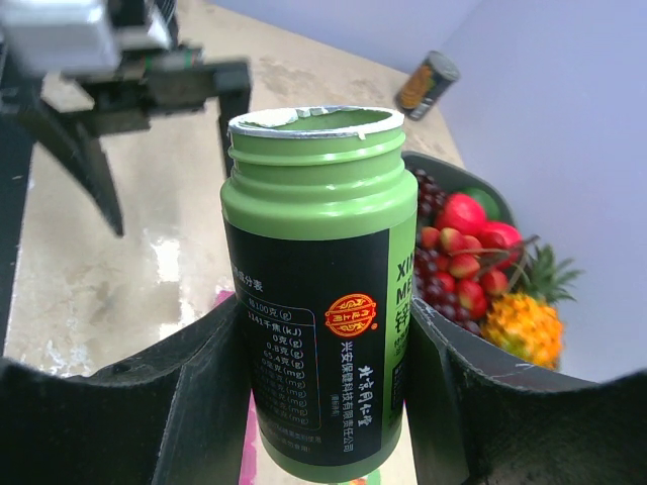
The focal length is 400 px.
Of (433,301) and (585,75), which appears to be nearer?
(433,301)

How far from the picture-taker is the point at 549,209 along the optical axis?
0.66 meters

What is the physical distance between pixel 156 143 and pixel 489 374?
490mm

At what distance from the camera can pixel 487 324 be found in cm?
54.0

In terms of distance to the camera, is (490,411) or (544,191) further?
(544,191)

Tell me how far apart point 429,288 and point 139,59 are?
1.295ft

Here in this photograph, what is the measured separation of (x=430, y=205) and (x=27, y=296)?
1.608 ft

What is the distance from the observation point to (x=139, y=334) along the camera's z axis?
0.36m

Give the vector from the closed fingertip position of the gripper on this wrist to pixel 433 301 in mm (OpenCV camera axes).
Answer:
(127, 48, 344)

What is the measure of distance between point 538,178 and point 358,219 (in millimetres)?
700

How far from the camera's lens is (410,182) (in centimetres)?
9.3

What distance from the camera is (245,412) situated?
12.0 centimetres

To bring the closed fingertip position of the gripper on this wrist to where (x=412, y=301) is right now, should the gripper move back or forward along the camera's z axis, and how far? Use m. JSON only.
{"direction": "back", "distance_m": 0.022}

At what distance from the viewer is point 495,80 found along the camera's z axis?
0.76 metres

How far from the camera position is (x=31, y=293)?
13.30 inches

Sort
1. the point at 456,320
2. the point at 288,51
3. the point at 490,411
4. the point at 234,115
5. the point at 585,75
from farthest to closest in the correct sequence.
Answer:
1. the point at 288,51
2. the point at 585,75
3. the point at 456,320
4. the point at 234,115
5. the point at 490,411

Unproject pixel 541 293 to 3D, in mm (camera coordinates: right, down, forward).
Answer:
(291, 62, 548)

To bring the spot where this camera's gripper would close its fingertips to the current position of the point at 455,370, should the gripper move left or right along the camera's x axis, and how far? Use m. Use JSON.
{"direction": "right", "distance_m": 0.027}

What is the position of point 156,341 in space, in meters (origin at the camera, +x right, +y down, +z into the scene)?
(-0.163, 0.086, 0.368)

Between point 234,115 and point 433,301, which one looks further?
point 433,301

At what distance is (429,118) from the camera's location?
2.730ft

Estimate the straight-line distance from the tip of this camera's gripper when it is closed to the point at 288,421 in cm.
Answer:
5.2

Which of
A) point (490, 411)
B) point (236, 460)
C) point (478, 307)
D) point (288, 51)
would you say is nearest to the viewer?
point (490, 411)

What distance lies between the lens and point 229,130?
8.7cm

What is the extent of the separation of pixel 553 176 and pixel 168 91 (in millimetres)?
622

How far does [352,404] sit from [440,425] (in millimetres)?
23

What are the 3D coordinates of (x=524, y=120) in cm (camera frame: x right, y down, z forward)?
(34.4, -22.9, 70.4)
